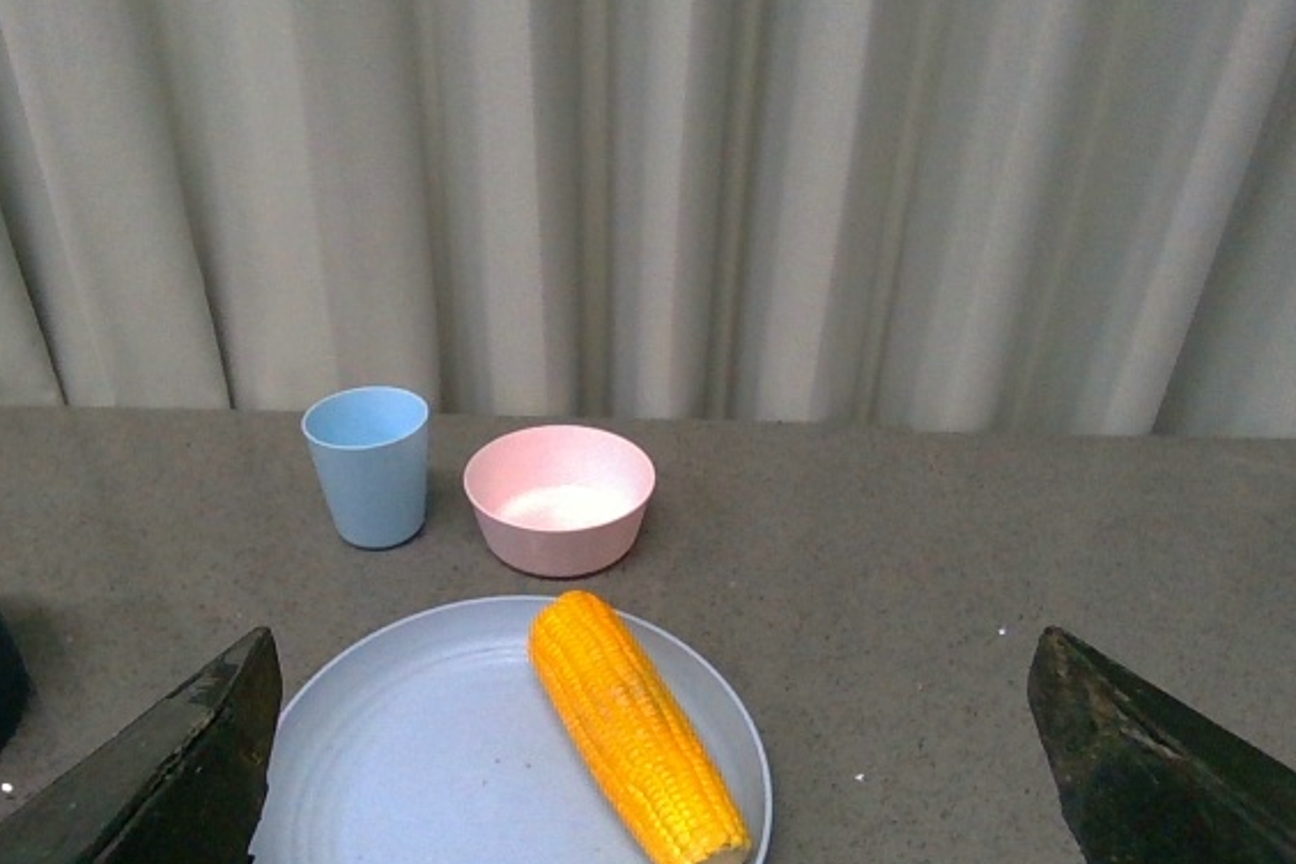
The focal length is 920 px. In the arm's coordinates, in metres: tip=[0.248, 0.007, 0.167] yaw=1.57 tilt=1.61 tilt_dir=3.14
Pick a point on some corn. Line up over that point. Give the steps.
Corn: at (644, 738)
Going straight down, the gripper lands: below the image
Offset right in the image ≈ 0.020 m
Offset up in the image ≈ 0.205 m
Image right, in the arm's axes = (cos(yaw), sin(yaw)) = (cos(1.57), sin(1.57)) = (0.001, 1.000)
Image up, in the arm's axes = (-sin(yaw), cos(yaw)) = (-1.000, 0.001)
Move = offset right × image right + offset up × image up = 0.020 × (0.001, 1.000) + 0.205 × (-1.000, 0.001) = (-0.205, 0.020) m
New position = tip + move = (0.248, 0.007) + (-0.205, 0.020) = (0.043, 0.027) m
Distance to move = √((-0.205)² + 0.020²) = 0.206 m
Lined up before moving (within 0.02 m)? 0.206 ≥ 0.02, so no
